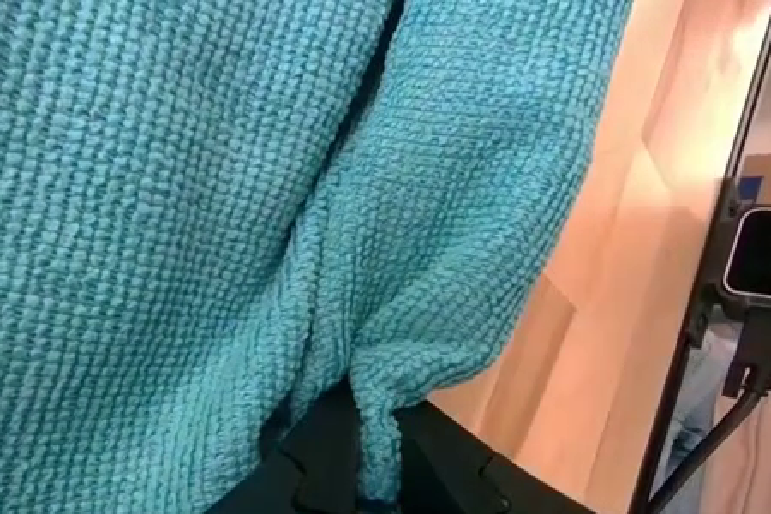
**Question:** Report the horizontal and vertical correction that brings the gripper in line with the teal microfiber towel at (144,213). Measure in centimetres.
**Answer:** 3.9 left, then 4.0 up

